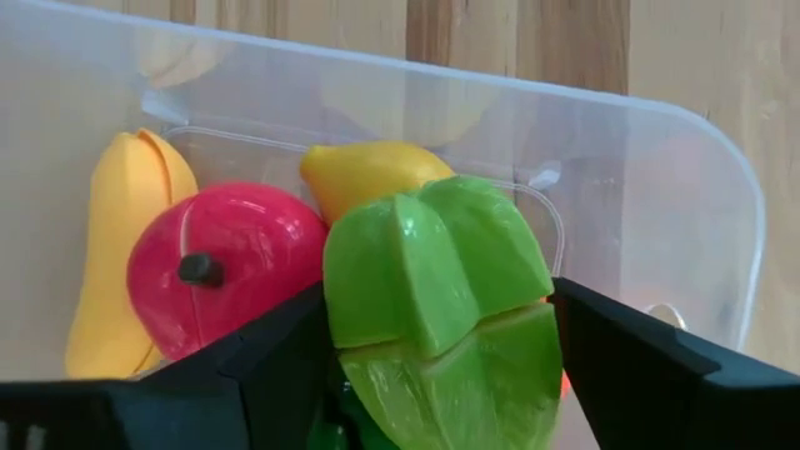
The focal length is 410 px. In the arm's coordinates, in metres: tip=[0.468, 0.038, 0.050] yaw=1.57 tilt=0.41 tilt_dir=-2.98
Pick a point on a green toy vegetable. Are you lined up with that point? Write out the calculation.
Green toy vegetable: pixel (438, 300)
Going straight down, the gripper lands at: (443, 295)
Error right in the image ≈ -0.002 m
Error up in the image ≈ 0.003 m
Image right, in the arm's axes = (cos(yaw), sin(yaw)) = (cos(1.57), sin(1.57)) = (0.001, 1.000)
Image up, in the arm's axes = (-sin(yaw), cos(yaw)) = (-1.000, 0.001)
Move = error right × image right + error up × image up = -0.002 × (0.001, 1.000) + 0.003 × (-1.000, 0.001) = (-0.003, -0.002) m
New position = tip + move = (0.468, 0.038) + (-0.003, -0.002) = (0.465, 0.036) m
Distance to move = √((-0.003)² + (-0.002)²) = 0.004 m
Lined up (within 0.02 m)? 0.004 < 0.02, so yes
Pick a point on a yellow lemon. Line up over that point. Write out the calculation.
Yellow lemon: pixel (369, 169)
Going straight down, the gripper lands at: (443, 295)
Error right in the image ≈ -0.021 m
Error up in the image ≈ 0.036 m
Image right, in the arm's axes = (cos(yaw), sin(yaw)) = (cos(1.57), sin(1.57)) = (0.001, 1.000)
Image up, in the arm's axes = (-sin(yaw), cos(yaw)) = (-1.000, 0.001)
Move = error right × image right + error up × image up = -0.021 × (0.001, 1.000) + 0.036 × (-1.000, 0.001) = (-0.036, -0.021) m
New position = tip + move = (0.468, 0.038) + (-0.036, -0.021) = (0.432, 0.017) m
Distance to move = √((-0.036)² + (-0.021)²) = 0.042 m
Lined up before the move (within 0.02 m)? 0.042 ≥ 0.02, so no
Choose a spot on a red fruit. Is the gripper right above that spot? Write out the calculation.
Red fruit: pixel (219, 268)
Going straight down, the gripper lands at: (443, 295)
Error right in the image ≈ -0.058 m
Error up in the image ≈ 0.008 m
Image right, in the arm's axes = (cos(yaw), sin(yaw)) = (cos(1.57), sin(1.57)) = (0.001, 1.000)
Image up, in the arm's axes = (-sin(yaw), cos(yaw)) = (-1.000, 0.001)
Move = error right × image right + error up × image up = -0.058 × (0.001, 1.000) + 0.008 × (-1.000, 0.001) = (-0.008, -0.058) m
New position = tip + move = (0.468, 0.038) + (-0.008, -0.058) = (0.460, -0.020) m
Distance to move = √((-0.008)² + (-0.058)²) = 0.059 m
Lined up (within 0.02 m)? 0.059 ≥ 0.02, so no
